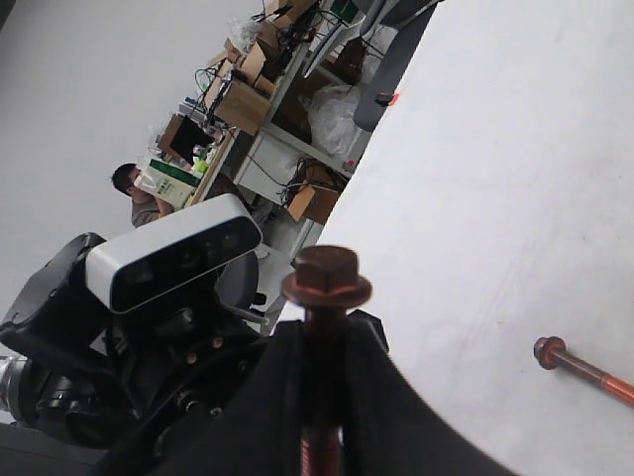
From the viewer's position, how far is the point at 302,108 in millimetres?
2544

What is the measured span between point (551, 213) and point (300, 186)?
6.823 ft

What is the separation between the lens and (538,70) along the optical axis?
17.37 inches

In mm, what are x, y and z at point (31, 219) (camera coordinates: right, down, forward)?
(-1975, 30, 3316)

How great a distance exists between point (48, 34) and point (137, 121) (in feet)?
2.483

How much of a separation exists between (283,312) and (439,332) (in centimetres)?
35.1

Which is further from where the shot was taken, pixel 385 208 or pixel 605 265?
pixel 385 208

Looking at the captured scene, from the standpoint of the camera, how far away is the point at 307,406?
107 mm

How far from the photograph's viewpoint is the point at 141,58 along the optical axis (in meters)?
3.308

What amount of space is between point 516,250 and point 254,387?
1.042 feet

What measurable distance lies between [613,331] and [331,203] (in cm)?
208.9

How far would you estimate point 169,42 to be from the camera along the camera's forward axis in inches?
130.98

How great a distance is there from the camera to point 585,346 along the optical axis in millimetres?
282

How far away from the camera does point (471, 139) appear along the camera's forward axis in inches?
19.13

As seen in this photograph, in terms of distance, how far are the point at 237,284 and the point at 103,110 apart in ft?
6.148

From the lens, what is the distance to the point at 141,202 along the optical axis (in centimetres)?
288.6

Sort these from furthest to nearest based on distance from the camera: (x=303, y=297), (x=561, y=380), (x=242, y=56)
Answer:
(x=242, y=56)
(x=561, y=380)
(x=303, y=297)

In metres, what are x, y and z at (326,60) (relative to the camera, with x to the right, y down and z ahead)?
(0.018, -0.764, 2.414)

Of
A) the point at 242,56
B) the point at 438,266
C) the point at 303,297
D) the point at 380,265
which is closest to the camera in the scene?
the point at 303,297

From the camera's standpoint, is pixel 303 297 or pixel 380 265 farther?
pixel 380 265

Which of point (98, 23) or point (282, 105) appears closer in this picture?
point (282, 105)

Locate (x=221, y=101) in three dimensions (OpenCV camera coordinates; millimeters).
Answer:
(-415, -464, 1991)

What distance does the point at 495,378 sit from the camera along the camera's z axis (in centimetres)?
32.6
